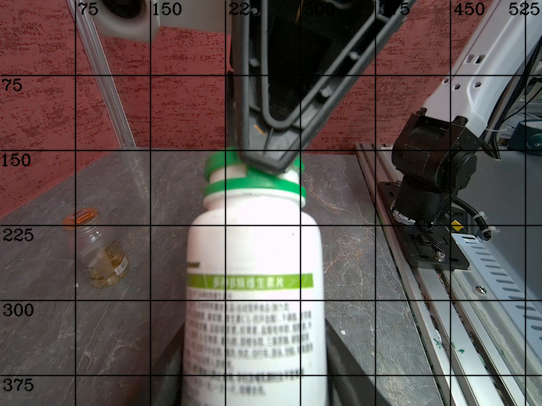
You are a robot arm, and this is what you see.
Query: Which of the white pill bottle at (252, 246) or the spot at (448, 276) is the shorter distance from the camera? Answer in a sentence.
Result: Between the white pill bottle at (252, 246) and the spot at (448, 276), the one more in the foreground is the white pill bottle at (252, 246).
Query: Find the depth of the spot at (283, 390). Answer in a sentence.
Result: From the viewpoint of this photo, the spot at (283, 390) is 6.1 centimetres away.
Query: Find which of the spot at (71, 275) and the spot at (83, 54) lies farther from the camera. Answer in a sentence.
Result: From the camera's viewpoint, the farther of the spot at (71, 275) and the spot at (83, 54) is the spot at (83, 54).
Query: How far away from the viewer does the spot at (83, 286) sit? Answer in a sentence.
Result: The depth of the spot at (83, 286) is 29.5 centimetres.
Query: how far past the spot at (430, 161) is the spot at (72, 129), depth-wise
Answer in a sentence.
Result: From the viewpoint, the spot at (72, 129) is farther than the spot at (430, 161) by approximately 26.8 centimetres.
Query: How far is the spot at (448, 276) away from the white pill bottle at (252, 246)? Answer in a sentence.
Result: Taking depth into account, the spot at (448, 276) and the white pill bottle at (252, 246) are 34.5 centimetres apart.
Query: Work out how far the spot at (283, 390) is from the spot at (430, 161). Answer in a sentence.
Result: The real-world distance between the spot at (283, 390) and the spot at (430, 161) is approximately 31.9 centimetres.
